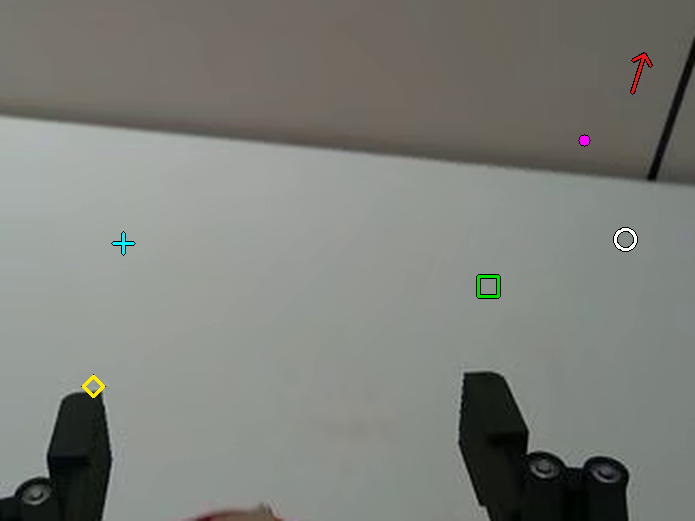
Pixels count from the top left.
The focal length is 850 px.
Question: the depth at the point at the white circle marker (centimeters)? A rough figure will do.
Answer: about 41 cm

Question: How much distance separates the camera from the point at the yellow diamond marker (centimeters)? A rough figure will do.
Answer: about 33 cm

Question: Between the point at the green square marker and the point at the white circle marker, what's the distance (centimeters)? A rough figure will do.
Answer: about 8 cm

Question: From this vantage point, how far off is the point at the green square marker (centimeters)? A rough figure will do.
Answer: about 39 cm

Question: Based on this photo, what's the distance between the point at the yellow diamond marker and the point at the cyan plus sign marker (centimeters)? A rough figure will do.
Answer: about 8 cm

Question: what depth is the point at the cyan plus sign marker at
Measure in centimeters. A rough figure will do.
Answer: about 39 cm

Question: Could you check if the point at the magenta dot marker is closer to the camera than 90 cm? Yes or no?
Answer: yes

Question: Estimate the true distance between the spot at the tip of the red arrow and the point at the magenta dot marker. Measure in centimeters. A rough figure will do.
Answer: about 5 cm

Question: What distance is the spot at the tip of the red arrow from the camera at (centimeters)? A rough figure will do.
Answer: about 40 cm

